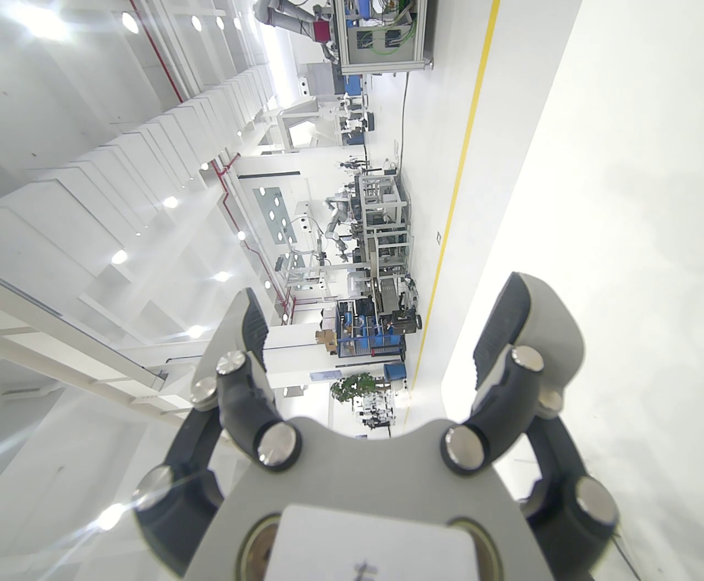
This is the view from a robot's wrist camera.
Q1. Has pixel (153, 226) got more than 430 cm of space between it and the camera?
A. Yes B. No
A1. A.

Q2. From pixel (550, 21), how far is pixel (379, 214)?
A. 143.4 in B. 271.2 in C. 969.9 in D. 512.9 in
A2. A.

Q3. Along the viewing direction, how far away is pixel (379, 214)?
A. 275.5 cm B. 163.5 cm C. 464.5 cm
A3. C.

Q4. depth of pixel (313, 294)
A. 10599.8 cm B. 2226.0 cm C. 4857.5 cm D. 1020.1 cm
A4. D.

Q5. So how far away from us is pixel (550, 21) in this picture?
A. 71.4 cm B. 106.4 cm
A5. B.

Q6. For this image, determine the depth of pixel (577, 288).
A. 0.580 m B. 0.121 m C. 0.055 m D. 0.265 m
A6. D.

